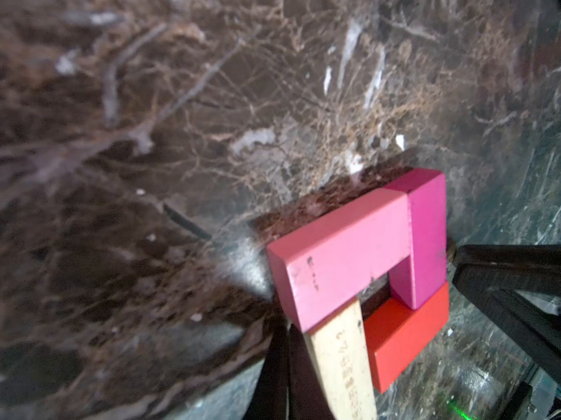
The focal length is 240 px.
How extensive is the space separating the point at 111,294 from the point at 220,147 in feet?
0.160

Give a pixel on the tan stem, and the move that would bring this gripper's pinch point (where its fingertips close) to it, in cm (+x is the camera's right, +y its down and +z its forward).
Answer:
[344,363], offset (2.5, 1.2, 0.2)

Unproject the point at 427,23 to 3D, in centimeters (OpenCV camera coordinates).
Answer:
(6.7, -7.9, 10.3)

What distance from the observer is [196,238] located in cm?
7.4

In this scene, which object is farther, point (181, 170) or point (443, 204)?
point (443, 204)

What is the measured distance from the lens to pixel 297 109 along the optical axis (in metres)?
0.081

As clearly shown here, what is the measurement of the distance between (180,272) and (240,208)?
0.026m

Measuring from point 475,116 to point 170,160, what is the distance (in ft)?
0.556

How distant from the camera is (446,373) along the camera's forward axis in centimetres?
19.6

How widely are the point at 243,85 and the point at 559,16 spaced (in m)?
0.260

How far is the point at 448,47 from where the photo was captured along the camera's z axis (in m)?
0.114

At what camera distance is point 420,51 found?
10.5cm

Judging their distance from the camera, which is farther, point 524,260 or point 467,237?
point 467,237

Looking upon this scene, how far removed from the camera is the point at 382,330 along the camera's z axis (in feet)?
0.381

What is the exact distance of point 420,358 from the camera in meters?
0.167

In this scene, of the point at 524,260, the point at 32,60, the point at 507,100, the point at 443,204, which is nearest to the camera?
the point at 32,60

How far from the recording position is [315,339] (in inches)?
3.45

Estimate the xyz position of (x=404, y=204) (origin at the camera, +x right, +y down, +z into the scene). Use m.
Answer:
(0.051, -0.002, 0.097)
